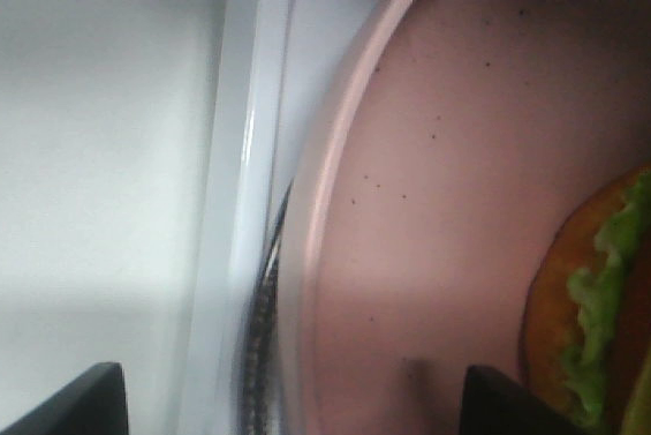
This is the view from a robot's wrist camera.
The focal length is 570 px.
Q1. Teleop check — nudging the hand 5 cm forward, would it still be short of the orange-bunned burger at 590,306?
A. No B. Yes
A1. A.

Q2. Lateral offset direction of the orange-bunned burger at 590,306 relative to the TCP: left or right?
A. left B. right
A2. B.

